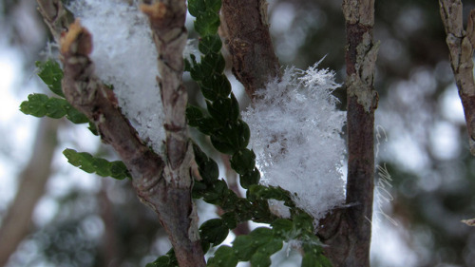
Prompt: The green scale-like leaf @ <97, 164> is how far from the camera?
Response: 141 mm.

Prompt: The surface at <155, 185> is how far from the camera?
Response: 120 mm.

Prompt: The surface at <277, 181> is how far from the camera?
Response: 147 mm.

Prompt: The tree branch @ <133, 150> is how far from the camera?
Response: 118 mm.

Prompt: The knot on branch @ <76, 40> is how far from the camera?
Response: 103 mm.

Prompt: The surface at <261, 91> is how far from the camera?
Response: 146 mm.

